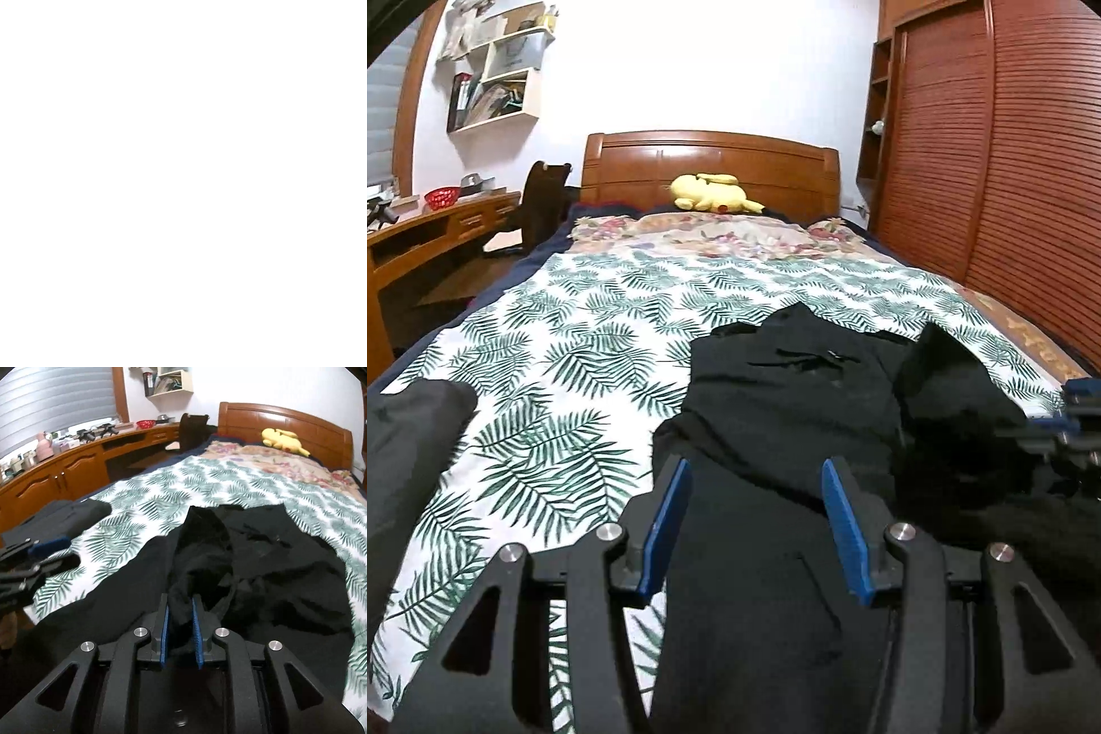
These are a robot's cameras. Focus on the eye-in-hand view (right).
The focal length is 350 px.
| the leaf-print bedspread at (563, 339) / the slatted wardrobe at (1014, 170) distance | 132.3 cm. |
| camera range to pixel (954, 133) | 93.6 cm. |
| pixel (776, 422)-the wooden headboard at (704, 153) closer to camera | Pixel (776, 422). |
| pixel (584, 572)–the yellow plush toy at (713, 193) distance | 170.4 cm. |
